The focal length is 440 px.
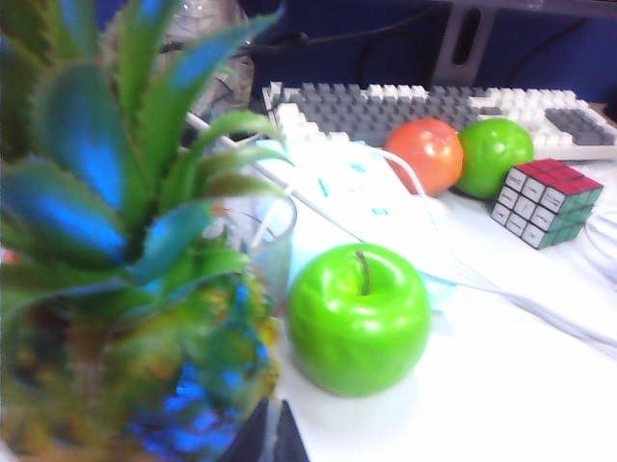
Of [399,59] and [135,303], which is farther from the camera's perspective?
[399,59]

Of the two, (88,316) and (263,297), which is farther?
(263,297)

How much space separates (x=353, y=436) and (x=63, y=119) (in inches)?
8.04

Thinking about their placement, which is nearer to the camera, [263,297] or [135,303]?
[135,303]

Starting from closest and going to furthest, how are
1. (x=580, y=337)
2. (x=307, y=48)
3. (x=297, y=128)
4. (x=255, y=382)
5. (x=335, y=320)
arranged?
(x=255, y=382)
(x=335, y=320)
(x=580, y=337)
(x=297, y=128)
(x=307, y=48)

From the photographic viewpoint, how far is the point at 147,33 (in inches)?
3.66

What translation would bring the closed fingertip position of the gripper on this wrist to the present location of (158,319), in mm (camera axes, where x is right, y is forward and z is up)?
(-33, 23, 14)

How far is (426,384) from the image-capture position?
10.15 inches

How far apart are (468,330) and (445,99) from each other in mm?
339

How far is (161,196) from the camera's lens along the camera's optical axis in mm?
106

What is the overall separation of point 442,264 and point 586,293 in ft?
0.446

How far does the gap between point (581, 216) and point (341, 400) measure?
0.933ft

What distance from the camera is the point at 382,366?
0.212m

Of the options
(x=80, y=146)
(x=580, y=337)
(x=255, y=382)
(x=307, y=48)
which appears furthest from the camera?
(x=307, y=48)

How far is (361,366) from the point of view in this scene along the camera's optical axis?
0.211 metres

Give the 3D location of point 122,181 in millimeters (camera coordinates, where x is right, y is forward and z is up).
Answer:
(-43, 98, 11)

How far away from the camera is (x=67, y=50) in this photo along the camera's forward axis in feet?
0.268

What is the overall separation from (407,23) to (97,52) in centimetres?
52.7

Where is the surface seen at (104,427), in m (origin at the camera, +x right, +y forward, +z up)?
(-0.055, 0.113, -0.051)

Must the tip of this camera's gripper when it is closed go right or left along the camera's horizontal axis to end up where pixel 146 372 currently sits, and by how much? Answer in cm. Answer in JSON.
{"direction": "left", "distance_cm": 3.5}

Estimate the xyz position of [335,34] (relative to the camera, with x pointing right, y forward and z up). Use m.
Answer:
(0.023, 0.519, 0.234)

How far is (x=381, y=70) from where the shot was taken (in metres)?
0.574

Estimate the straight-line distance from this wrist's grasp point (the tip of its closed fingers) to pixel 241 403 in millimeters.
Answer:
45

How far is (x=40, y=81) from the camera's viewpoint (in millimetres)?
74

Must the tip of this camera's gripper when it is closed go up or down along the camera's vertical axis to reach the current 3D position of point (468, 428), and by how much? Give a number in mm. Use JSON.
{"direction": "down", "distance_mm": 69}

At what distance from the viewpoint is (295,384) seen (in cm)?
24.8

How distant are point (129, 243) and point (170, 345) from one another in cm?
3.0
